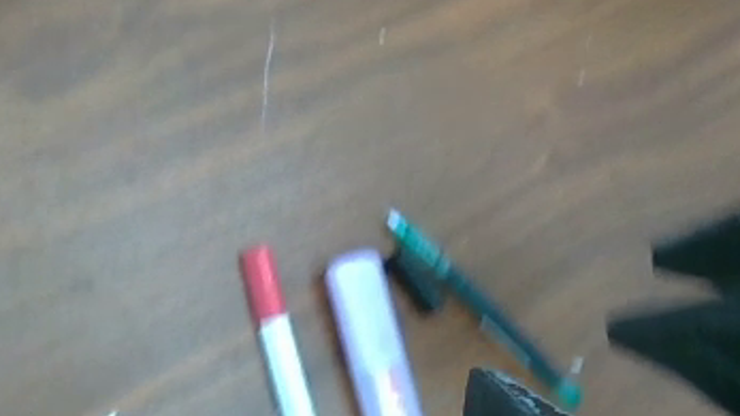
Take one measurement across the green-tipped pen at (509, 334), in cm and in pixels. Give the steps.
True size: about 12.3 cm
Endpoints: (388, 215), (578, 402)
Size in pixels = sqrt((578 - 388)^2 + (402 - 215)^2) = 267 px
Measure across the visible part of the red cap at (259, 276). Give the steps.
True size: about 2.8 cm
Endpoints: (253, 249), (270, 317)
Size in pixels = sqrt((270 - 253)^2 + (317 - 249)^2) = 70 px
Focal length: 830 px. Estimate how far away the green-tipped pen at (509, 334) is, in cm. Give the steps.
Distance = focal length * true size / size in pixels = 830 * 12.3 / 267 = 38.2 cm
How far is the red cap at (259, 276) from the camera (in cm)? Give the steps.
Distance = focal length * true size / size in pixels = 830 * 2.8 / 70 = 33.2 cm
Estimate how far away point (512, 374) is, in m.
0.373
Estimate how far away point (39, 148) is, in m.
0.328
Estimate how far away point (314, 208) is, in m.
0.357
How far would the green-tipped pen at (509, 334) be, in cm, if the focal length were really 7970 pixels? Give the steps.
Distance = focal length * true size / size in pixels = 7970 * 12.3 / 267 = 367.2 cm
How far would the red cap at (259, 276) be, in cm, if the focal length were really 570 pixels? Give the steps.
Distance = focal length * true size / size in pixels = 570 * 2.8 / 70 = 22.8 cm
